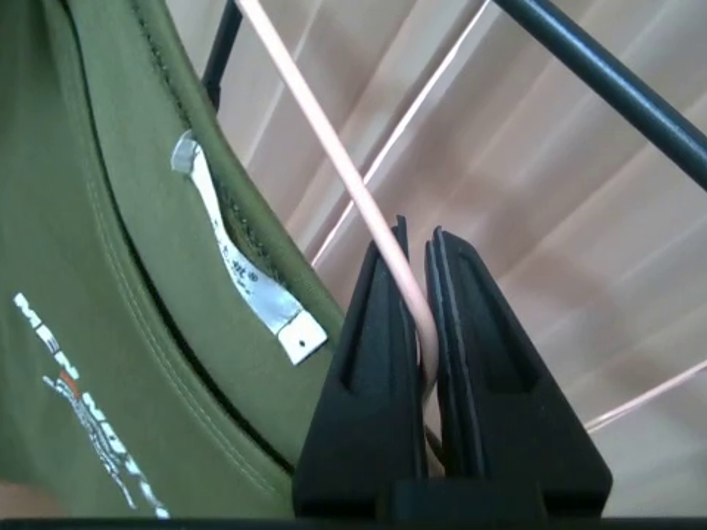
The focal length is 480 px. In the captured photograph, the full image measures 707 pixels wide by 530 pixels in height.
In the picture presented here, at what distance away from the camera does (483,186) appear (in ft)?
1.93

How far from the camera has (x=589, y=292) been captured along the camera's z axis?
1.839ft

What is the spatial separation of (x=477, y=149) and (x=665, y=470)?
47.7cm

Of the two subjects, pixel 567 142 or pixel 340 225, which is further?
pixel 340 225

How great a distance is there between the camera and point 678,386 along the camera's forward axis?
536 mm

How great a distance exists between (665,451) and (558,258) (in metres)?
0.28

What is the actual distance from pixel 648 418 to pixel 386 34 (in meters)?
0.58

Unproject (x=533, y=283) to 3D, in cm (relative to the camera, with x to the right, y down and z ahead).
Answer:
(23.5, 2.4, 60.3)

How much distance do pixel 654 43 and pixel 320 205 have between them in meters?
0.51

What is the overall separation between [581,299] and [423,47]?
0.36 metres

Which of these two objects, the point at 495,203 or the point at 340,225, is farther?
the point at 340,225

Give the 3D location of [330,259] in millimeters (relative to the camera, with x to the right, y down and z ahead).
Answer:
(-37, -8, 844)

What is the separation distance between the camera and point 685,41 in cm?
40.2

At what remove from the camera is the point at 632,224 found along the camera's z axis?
50.0 cm

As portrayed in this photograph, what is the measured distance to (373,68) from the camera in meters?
0.61

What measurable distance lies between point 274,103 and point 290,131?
4.8 centimetres

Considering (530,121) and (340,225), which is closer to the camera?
(530,121)

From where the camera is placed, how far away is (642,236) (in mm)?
500

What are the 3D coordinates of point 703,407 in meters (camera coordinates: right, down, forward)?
(0.409, 0.166, 0.526)

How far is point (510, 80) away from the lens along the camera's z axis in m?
0.51

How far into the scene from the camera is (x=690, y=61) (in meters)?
0.40
